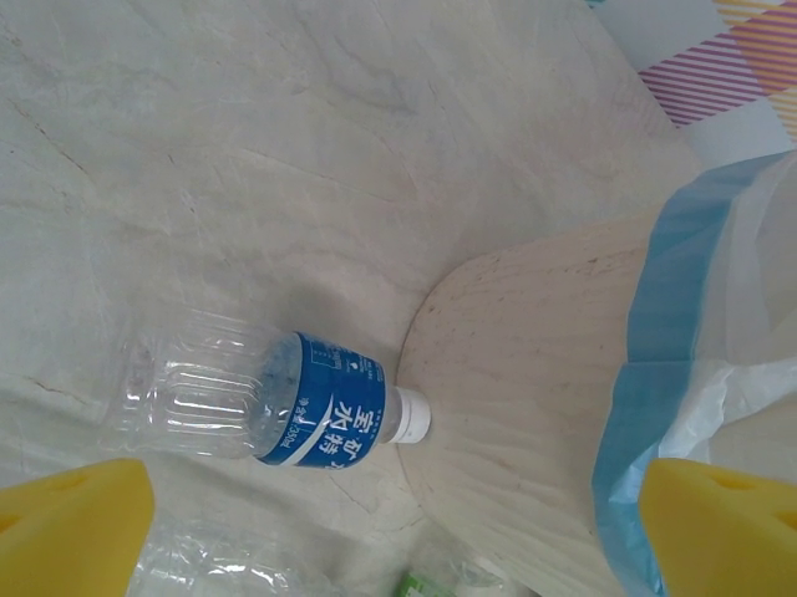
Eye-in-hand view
[request] How far must you still advance to be level with the blue-labelled bottle @ 214,384? I need it in mm. Leave out the unit.
[reply] 142
[request] Tell me whether the blue-labelled bottle @ 214,384 sits left of the fingers.
[reply] Yep
